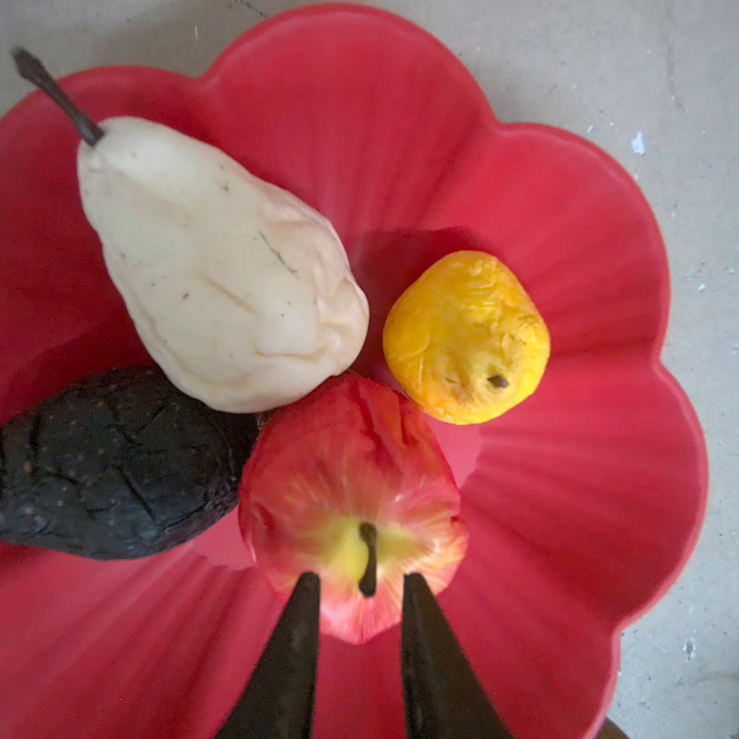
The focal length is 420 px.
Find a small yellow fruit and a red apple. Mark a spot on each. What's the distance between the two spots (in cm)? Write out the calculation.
Small yellow fruit: at (467, 345), depth ~ 12.7 cm
Red apple: at (348, 488), depth ~ 10.9 cm
Difference across the image ~ 5.1 cm
Depth difference = 12.7 - 10.9 = 1.8 cm
Distance = sqrt(difference across the image**2 + depth difference**2) = sqrt(5.1**2 + 1.8**2) = 5.4 cm
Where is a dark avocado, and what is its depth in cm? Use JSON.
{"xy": [110, 473], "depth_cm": 11.6}
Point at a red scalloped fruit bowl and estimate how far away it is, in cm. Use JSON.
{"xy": [344, 106], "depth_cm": 13.1}
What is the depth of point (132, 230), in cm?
9.5
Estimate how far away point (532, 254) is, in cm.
15.3
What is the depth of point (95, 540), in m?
0.12
